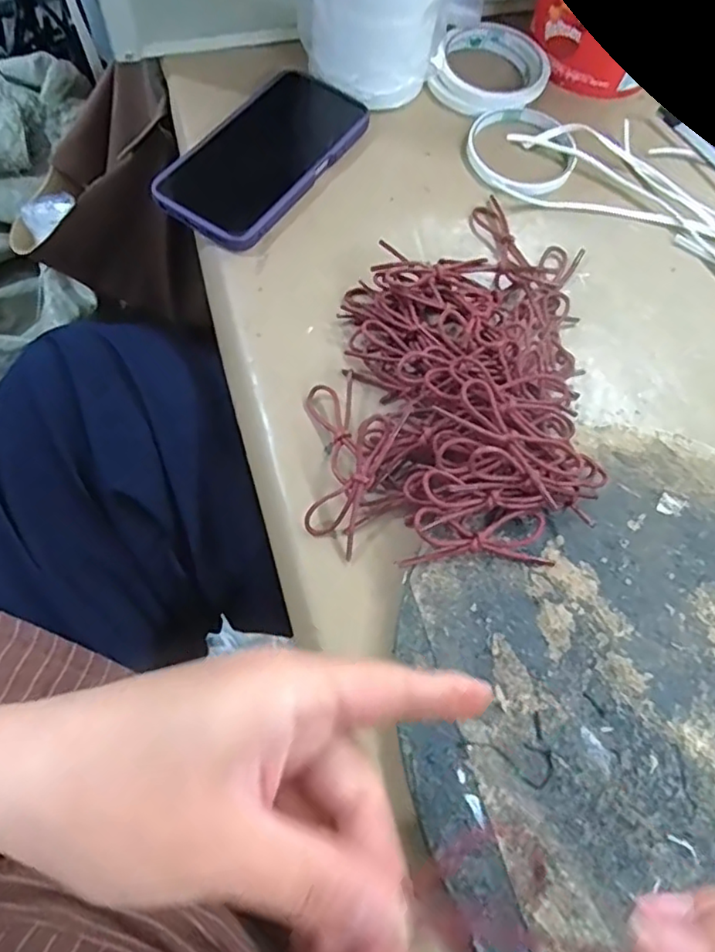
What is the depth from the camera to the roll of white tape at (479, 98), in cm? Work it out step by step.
Opposite edges: (428, 70), (550, 70)
Physical size across the line of sight ≈ 9.7 cm
Size in the image = 550 − 428 = 122 px
Focal length ≈ 610 px
Depth = focal length × physical size ÷ size in the image = 610 × 9.7 ÷ 122 = 48.5 cm
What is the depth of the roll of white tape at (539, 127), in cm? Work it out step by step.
Opposite edges: (464, 148), (575, 148)
Physical size across the line of sight ≈ 8.4 cm
Size in the image = 575 − 464 = 111 px
Depth = focal length × physical size ÷ size in the image = 610 × 8.4 ÷ 111 = 46.2 cm
